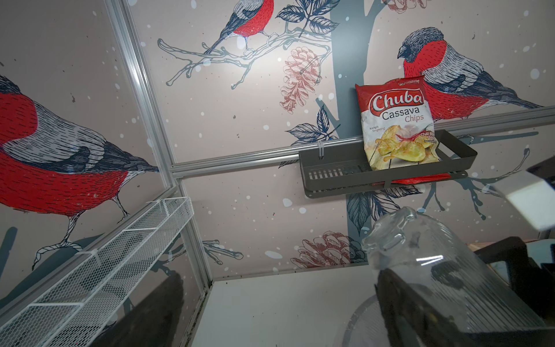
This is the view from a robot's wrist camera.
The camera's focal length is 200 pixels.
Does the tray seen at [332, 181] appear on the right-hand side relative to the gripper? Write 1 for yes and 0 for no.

1

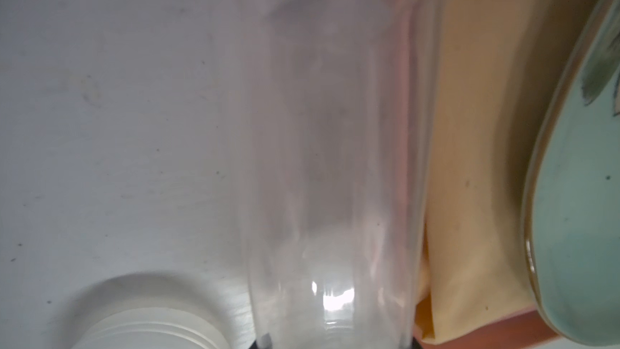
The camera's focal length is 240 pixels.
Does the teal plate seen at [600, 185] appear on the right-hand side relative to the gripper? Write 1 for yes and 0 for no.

1

